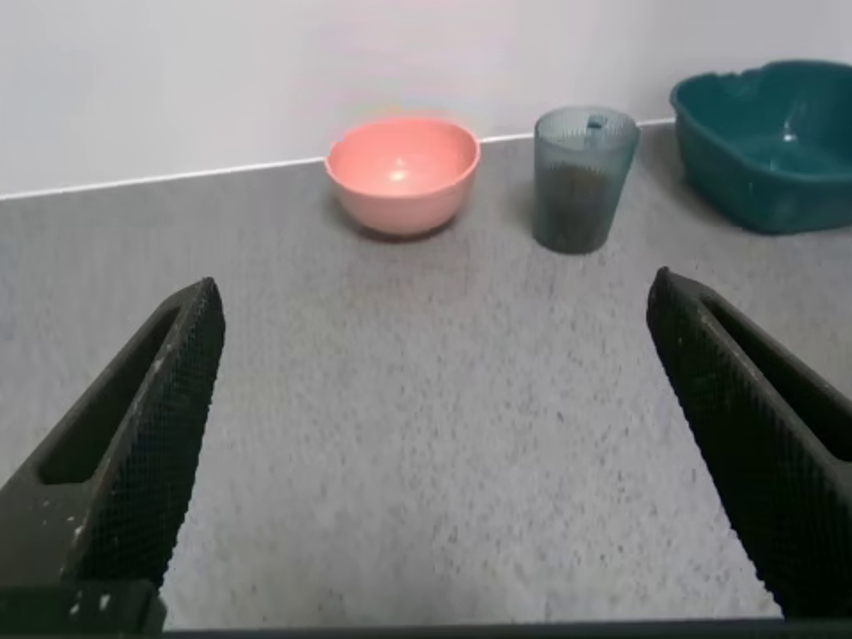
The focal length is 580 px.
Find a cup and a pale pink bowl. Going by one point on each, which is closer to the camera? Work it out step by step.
Cup: pixel (584, 134), depth ≈ 52.1 cm
Pale pink bowl: pixel (403, 160), depth ≈ 61.6 cm
Depths: 52.1 < 61.6
Answer: cup
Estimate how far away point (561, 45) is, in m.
0.63
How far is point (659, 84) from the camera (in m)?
0.67
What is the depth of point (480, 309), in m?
0.49
